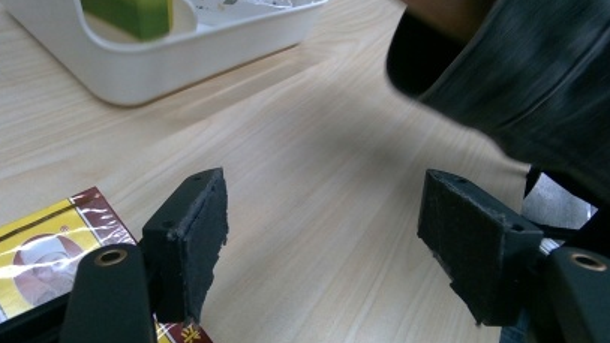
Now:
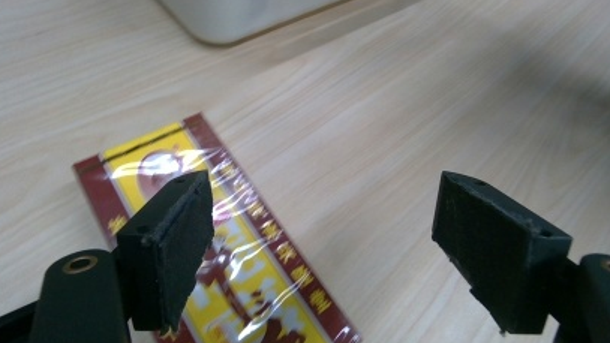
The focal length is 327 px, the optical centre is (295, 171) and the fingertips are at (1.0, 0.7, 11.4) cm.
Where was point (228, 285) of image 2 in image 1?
out of view
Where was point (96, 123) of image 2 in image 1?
out of view
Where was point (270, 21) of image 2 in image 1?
[178, 83]
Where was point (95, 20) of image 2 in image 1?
out of view
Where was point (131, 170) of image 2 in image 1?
[5, 262]
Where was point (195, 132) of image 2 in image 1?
[87, 208]
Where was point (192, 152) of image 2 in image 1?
[83, 232]
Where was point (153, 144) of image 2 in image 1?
[35, 227]
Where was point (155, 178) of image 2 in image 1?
[35, 271]
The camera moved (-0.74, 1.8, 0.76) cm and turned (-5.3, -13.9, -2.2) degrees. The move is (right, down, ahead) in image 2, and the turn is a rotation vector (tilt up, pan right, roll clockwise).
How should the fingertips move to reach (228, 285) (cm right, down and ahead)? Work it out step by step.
In image 1: out of view, so can't triangulate
Estimated depth ≈ 11.9 cm
Right of the camera = (x − centre x) × depth / focal length = (228 − 295) × 11.9 / 327 = -2.4 cm
Down from the camera = (y − centre y) × depth / focal length = (285 − 171) × 11.9 / 327 = 4.1 cm
From the fingertips = (right, down, depth) − fingertips = (-2.4, 4.1, 11.9) − (1.0, 0.7, 11.4) = (-3.4, 3.4, 0.5) cm
Is that point where the fingertips would close? no
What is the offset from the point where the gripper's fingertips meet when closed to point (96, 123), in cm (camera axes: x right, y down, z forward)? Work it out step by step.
In image 1: out of view, so can't triangulate
Estimated depth ≈ 17.2 cm
Right of the camera = (x − centre x) × depth / focal length = (96 − 295) × 17.2 / 327 = -10.5 cm
Down from the camera = (y − centre y) × depth / focal length = (123 − 171) × 17.2 / 327 = -2.5 cm
From the fingertips = (right, down, depth) − fingertips = (-10.5, -2.5, 17.2) − (1.0, 0.7, 11.4) = (-11.5, -3.2, 5.8) cm
Is that point where the fingertips would close? no
